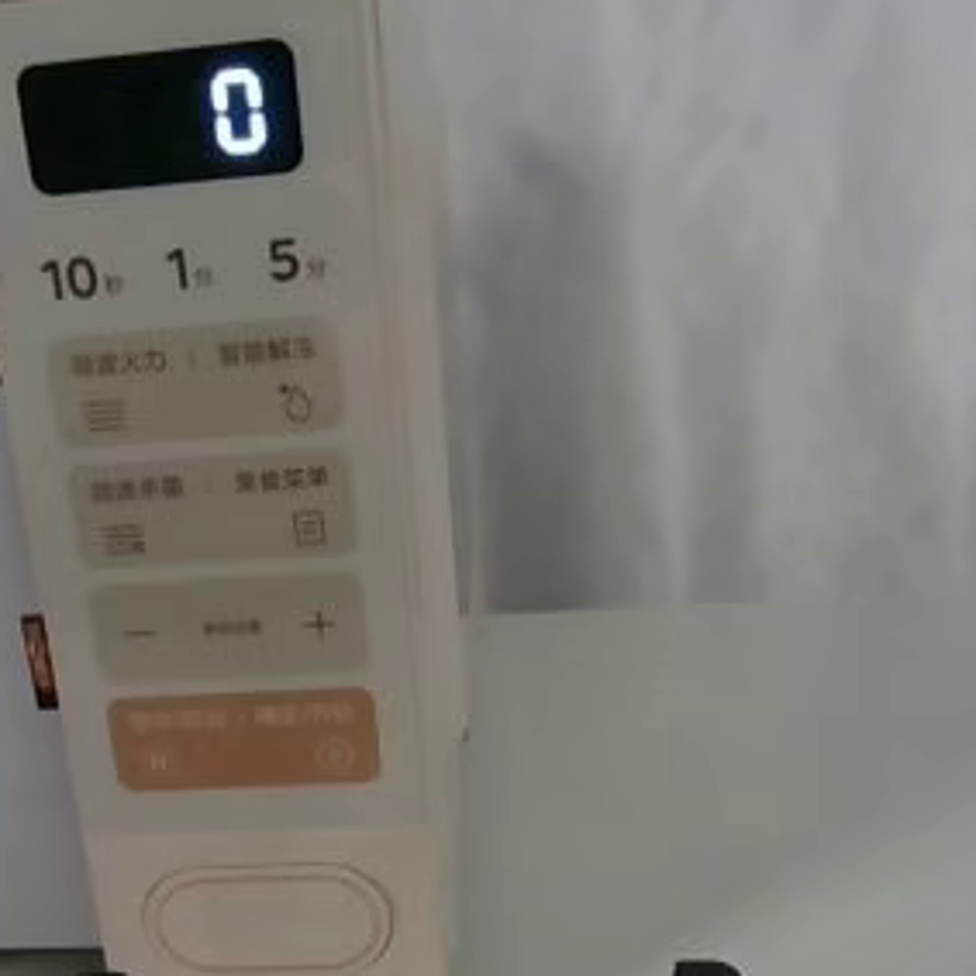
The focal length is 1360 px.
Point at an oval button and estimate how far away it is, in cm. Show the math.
Pixel: (263, 919)
Opposite edges: (143, 923), (391, 914)
Size in pixels = √((391 - 143)² + (923 - 914)²) = 248 px
Real size ≈ 5.8 cm
Depth = focal length × real size / size in pixels = 1360 × 5.8 / 248 = 31.8 cm
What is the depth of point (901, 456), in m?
0.625
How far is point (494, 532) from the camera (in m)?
0.664
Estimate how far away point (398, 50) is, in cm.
27.6
